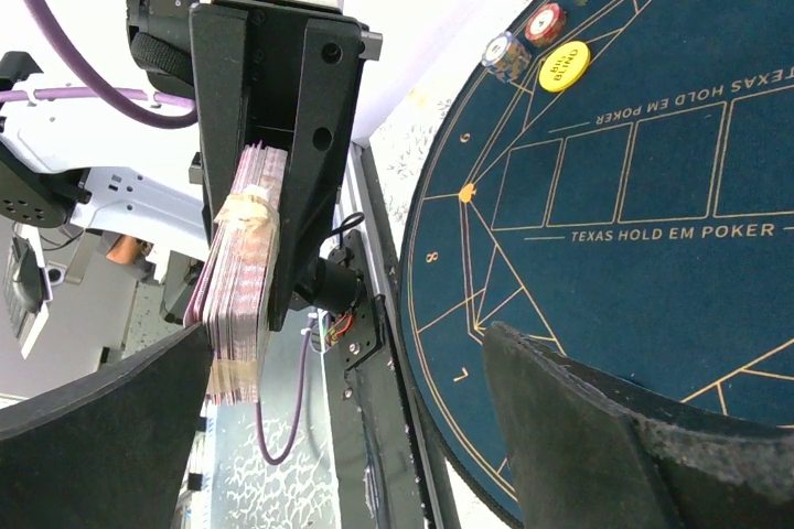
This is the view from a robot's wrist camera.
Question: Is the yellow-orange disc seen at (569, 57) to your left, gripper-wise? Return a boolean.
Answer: False

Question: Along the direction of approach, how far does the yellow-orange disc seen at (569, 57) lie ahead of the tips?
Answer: 36.9 centimetres

